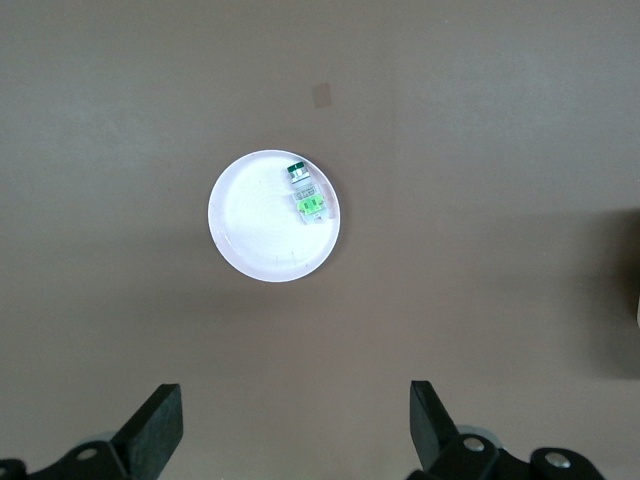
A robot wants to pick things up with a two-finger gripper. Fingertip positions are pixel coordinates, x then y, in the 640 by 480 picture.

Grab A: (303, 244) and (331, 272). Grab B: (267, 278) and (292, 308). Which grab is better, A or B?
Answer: A

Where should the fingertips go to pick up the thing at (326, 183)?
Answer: [[302, 256], [316, 275]]

